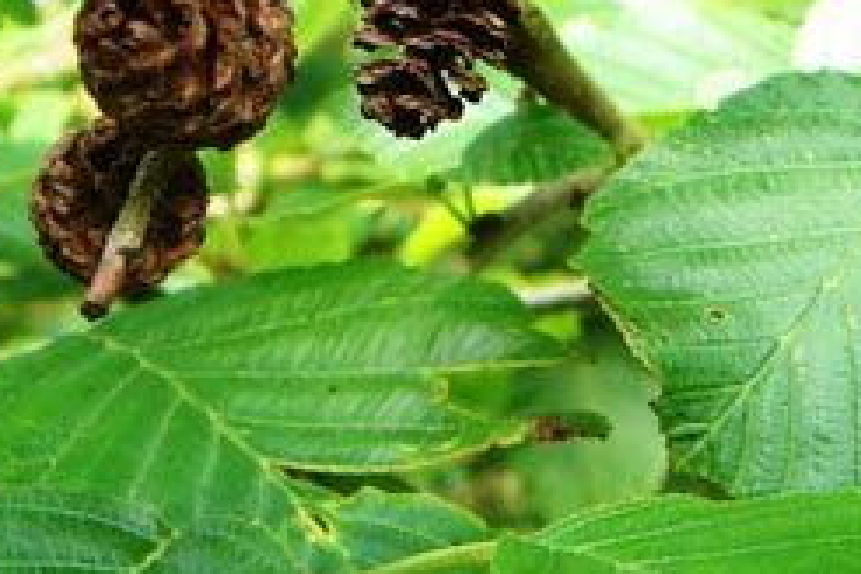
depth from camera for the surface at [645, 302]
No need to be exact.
approximately 10 in

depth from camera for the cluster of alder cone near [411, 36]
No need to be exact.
approximately 9 in

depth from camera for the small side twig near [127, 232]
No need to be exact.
approximately 8 in

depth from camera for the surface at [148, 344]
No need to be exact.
approximately 11 in

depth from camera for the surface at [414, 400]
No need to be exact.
approximately 10 in

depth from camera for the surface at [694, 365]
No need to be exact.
approximately 10 in

